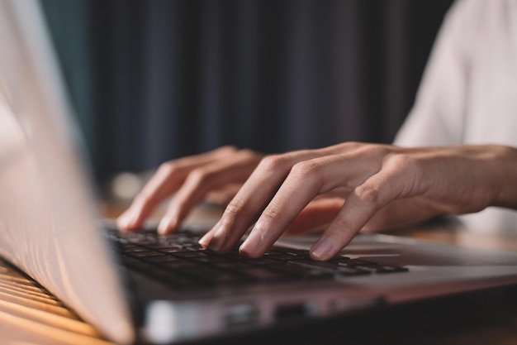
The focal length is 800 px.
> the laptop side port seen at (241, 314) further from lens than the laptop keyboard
No
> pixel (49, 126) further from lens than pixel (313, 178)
No
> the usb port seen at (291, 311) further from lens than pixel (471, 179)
No
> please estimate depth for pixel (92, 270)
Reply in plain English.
Looks like 28.6 centimetres.
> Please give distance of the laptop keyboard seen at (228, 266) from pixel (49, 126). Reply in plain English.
That's roughly 11.0 centimetres.
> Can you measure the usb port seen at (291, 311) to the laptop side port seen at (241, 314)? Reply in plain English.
Roughly 2.1 centimetres in a straight line.
